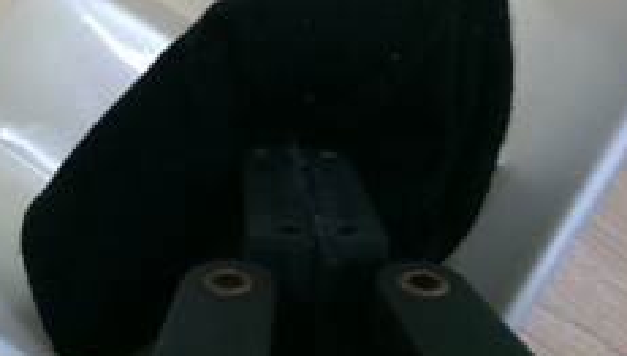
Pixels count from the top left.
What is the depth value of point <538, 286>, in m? 0.085m
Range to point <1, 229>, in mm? 115mm
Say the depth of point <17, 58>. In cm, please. 14.4cm
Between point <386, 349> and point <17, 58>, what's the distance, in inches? 4.9in
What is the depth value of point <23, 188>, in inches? 5.6in
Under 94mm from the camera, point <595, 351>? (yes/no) No
